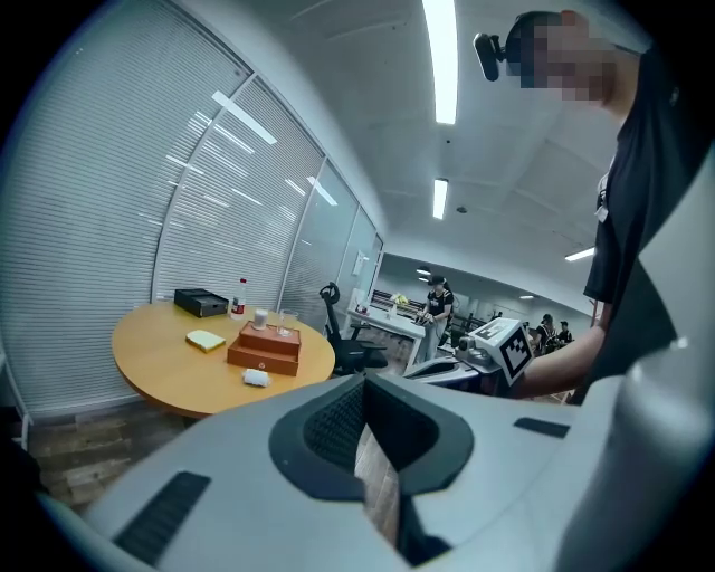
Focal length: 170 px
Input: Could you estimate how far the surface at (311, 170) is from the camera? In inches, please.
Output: roughly 59in
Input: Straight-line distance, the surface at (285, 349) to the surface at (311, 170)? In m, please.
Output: roughly 1.74m
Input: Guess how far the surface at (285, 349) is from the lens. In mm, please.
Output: roughly 619mm
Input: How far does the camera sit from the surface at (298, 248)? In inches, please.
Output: roughly 67in
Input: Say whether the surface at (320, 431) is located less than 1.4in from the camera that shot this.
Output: no
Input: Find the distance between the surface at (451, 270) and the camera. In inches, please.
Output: roughly 166in
